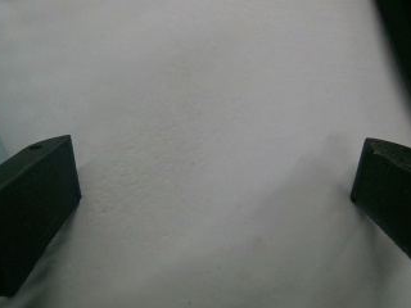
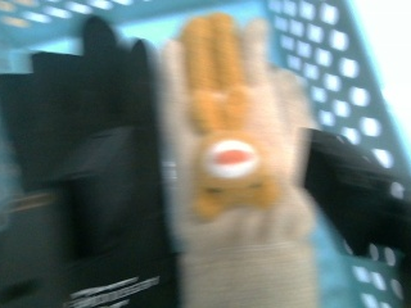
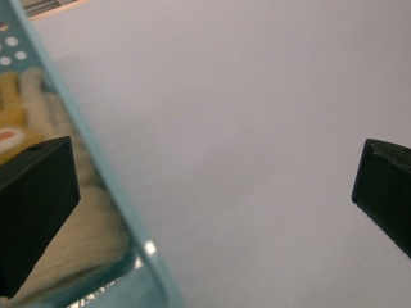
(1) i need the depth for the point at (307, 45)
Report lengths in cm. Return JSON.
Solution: {"value_cm": 32.0}
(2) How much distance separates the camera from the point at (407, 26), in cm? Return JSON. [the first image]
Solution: {"value_cm": 13.0}
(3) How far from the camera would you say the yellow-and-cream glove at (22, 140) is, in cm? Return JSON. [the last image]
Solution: {"value_cm": 17.0}
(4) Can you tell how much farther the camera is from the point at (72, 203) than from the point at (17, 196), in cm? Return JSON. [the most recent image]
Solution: {"value_cm": 2.4}
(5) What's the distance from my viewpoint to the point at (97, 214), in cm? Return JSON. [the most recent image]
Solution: {"value_cm": 17.1}
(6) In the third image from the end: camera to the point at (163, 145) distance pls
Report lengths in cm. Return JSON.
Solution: {"value_cm": 10.3}
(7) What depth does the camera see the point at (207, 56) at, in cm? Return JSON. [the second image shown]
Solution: {"value_cm": 16.7}
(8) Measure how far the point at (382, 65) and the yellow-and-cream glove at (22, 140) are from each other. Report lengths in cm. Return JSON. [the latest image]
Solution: {"value_cm": 34.6}
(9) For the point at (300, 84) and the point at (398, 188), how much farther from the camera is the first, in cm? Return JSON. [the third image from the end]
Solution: {"value_cm": 4.8}
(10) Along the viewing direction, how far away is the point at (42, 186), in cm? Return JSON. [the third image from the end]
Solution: {"value_cm": 6.8}
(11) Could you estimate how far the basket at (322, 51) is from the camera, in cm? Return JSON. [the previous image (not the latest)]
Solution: {"value_cm": 15.1}
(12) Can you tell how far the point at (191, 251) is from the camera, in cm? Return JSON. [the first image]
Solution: {"value_cm": 9.0}
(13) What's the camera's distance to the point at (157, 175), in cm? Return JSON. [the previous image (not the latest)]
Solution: {"value_cm": 16.8}
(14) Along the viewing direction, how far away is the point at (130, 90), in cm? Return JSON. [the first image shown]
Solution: {"value_cm": 11.2}
